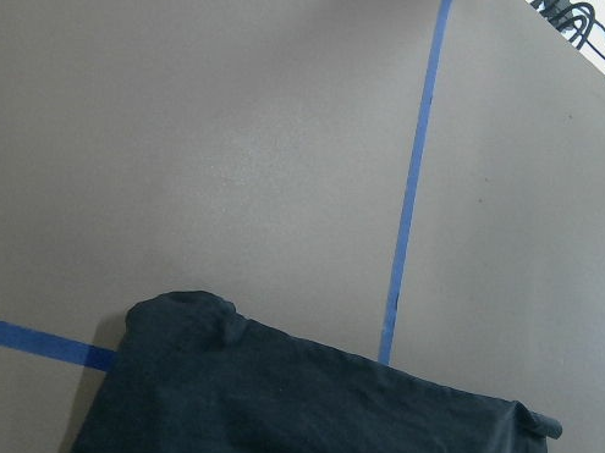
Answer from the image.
**Question:** How far is the surface at <40, 33> from where the picture was taken?
**Answer:** I'd estimate 27.2 cm.

**Question:** So how far is the surface at <512, 92> from the surface at <317, 61>?
**Answer:** That's roughly 21.3 cm.

**Question:** In terms of distance from the camera, does the surface at <317, 61> exceed the surface at <66, 158>? Answer yes or no.
**Answer:** yes

**Question:** Pick the nearer of the surface at <388, 152> and the surface at <238, 49>.
**Answer:** The surface at <238, 49>, I think.

**Question:** Calculate the distance from the surface at <197, 121> to the surface at <388, 152>.
**Answer:** They're about 14.4 cm apart.

**Question:** Depth to the surface at <512, 92>, please.
**Answer:** Estimated at 49.5 cm.

**Question:** What's the camera depth reading for the surface at <197, 121>?
**Answer:** It's about 31.4 cm away.

